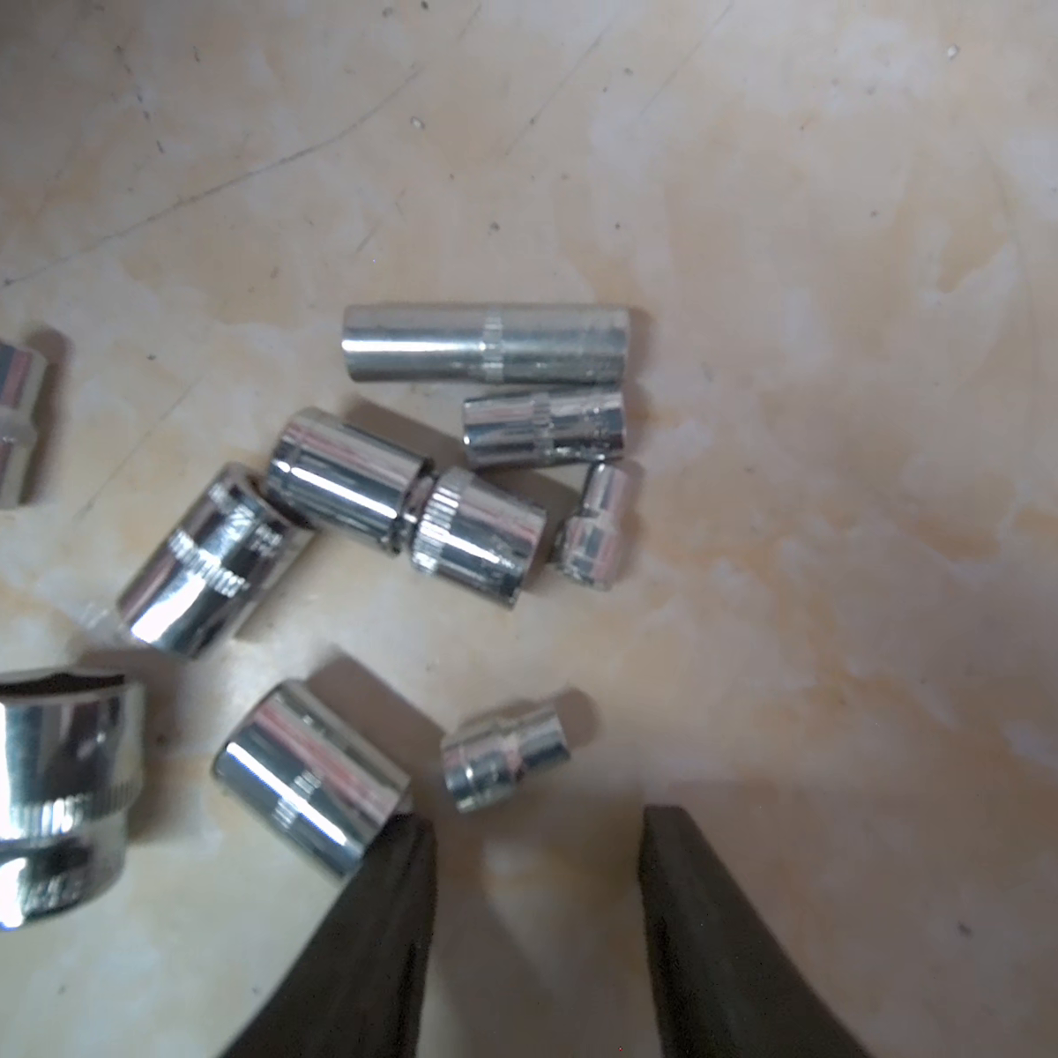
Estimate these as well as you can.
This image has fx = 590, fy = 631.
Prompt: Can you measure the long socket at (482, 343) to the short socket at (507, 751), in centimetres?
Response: 6.2 centimetres.

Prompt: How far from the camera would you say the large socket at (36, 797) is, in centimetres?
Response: 8.3 centimetres.

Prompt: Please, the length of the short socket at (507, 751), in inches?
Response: 0.8 inches.

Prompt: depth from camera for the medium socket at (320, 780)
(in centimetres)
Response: 9.1 centimetres.

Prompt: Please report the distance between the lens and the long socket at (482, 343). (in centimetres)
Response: 9.7 centimetres.

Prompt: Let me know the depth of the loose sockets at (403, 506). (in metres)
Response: 0.092 metres.

